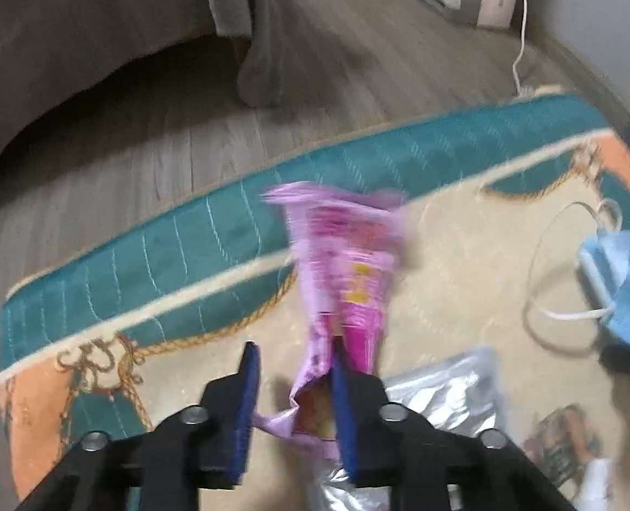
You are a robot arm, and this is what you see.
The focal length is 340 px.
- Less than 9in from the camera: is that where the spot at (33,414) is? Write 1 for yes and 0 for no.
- 1
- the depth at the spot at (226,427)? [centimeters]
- 7.4cm
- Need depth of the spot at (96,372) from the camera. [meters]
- 0.134m
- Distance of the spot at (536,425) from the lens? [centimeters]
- 12.1cm
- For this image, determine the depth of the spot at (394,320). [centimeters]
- 14.7cm
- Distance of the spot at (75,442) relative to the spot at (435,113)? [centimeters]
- 64.6cm
